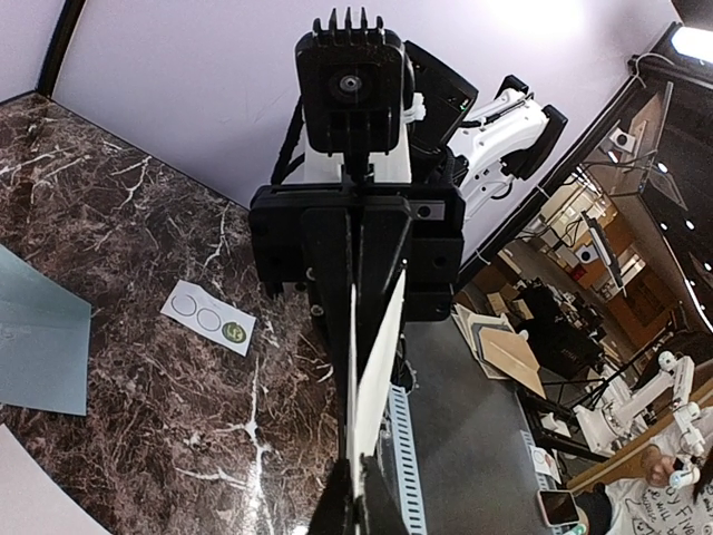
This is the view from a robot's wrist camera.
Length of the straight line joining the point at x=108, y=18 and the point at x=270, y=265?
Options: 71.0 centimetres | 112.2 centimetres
71.0 centimetres

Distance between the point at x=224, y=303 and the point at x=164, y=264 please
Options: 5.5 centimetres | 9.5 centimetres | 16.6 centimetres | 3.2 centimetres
9.5 centimetres

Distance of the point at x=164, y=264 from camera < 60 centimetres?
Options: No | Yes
Yes

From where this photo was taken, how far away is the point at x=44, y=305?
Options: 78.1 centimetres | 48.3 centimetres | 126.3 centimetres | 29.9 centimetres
29.9 centimetres

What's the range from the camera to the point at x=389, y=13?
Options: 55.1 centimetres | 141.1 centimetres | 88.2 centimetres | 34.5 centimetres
55.1 centimetres

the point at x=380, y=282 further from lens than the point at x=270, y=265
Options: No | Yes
No

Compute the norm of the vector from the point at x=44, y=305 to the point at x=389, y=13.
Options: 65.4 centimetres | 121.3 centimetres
65.4 centimetres

